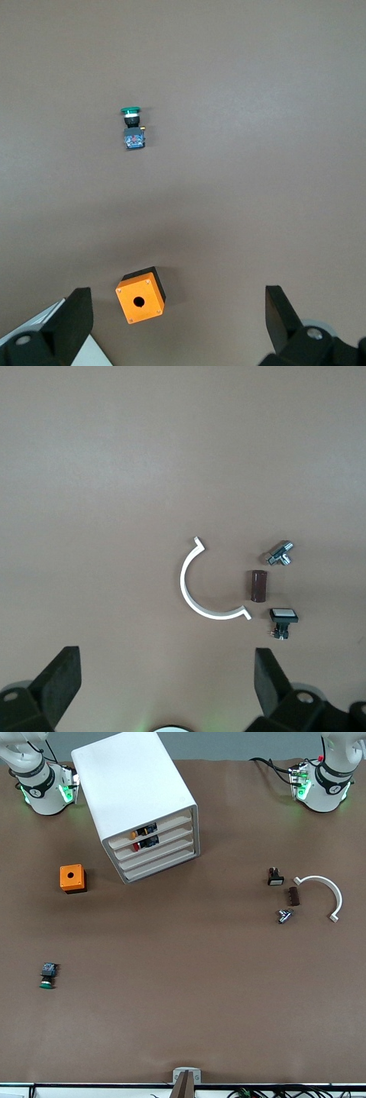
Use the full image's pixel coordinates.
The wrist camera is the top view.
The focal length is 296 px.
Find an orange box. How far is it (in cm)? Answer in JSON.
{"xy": [139, 294], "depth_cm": 57.0}
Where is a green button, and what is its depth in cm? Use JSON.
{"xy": [133, 128], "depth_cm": 56.1}
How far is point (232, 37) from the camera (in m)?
0.560
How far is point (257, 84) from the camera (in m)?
0.572
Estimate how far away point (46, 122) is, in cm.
58.8
